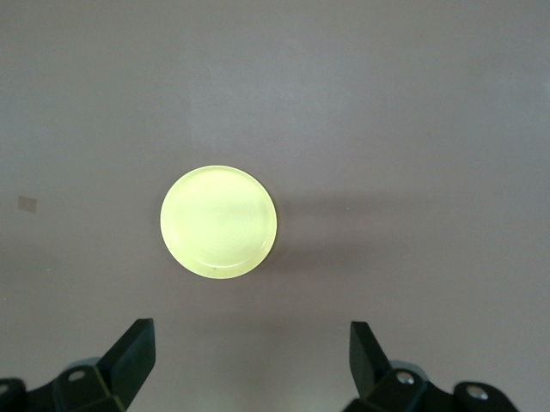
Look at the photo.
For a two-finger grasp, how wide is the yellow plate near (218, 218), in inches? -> 7.4 in wide.
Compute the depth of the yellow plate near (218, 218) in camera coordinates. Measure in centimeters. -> About 54.5 cm.
